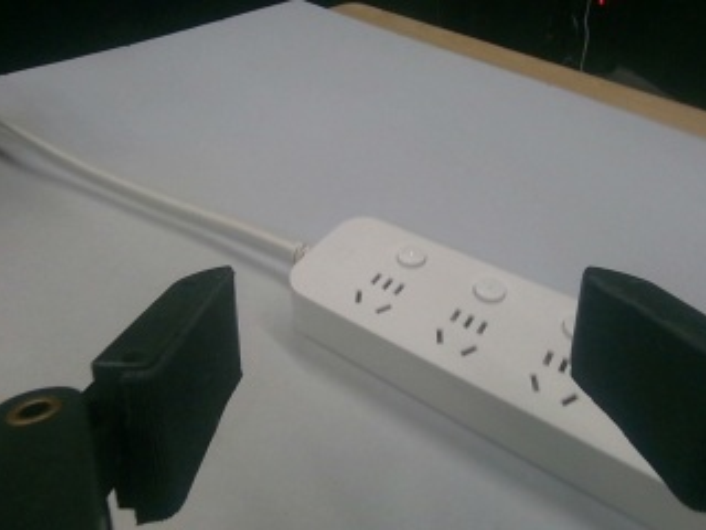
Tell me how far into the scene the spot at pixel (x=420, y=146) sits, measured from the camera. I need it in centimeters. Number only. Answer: 38
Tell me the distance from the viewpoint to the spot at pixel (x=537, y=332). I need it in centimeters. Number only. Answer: 20
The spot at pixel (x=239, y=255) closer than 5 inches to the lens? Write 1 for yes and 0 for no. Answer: 0
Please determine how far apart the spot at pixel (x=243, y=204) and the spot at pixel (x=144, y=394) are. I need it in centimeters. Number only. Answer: 28
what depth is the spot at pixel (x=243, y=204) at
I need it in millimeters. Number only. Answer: 329
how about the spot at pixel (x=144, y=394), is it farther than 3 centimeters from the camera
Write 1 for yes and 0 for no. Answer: 1
